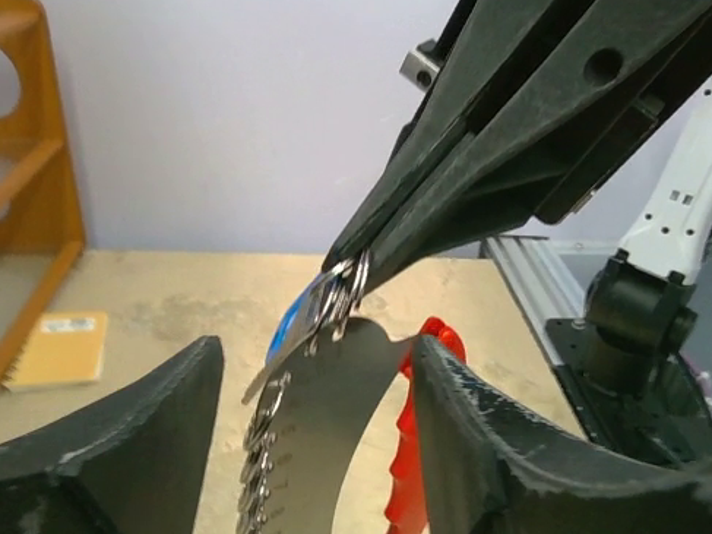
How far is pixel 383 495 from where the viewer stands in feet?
1.534

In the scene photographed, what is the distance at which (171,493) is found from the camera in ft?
0.344

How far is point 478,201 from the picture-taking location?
174 mm

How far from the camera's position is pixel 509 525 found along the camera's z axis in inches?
2.65

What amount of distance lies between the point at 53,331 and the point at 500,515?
0.605 meters

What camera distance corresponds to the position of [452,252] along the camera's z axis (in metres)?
0.832

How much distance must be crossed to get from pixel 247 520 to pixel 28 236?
650mm

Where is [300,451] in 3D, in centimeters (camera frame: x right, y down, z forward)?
(-1.6, 5.3, 16.6)

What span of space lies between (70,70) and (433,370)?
690 mm

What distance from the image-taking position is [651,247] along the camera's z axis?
1.617 feet

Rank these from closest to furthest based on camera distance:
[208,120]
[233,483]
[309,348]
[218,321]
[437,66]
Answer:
[309,348] → [437,66] → [233,483] → [218,321] → [208,120]

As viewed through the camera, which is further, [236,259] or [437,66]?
[236,259]

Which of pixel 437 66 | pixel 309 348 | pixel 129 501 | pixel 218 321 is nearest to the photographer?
pixel 129 501

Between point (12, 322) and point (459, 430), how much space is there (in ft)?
1.972

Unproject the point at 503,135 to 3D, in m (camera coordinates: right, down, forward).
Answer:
(0.035, -0.032, 0.136)

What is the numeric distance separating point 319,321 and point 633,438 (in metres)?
0.483

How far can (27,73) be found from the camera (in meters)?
0.586

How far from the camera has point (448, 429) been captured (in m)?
0.101

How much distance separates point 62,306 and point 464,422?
0.638 m

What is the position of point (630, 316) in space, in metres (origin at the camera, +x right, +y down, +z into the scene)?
(0.242, 0.044, 0.503)

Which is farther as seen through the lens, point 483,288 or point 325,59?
point 483,288

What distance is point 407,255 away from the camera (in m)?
0.144

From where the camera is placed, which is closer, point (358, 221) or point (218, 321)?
point (358, 221)
